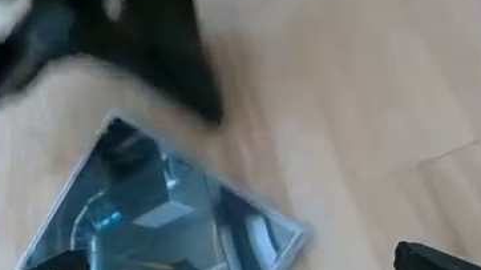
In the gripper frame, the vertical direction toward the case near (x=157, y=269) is down.
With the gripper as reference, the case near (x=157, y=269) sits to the left.
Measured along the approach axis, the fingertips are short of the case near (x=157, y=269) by 3.0 in.
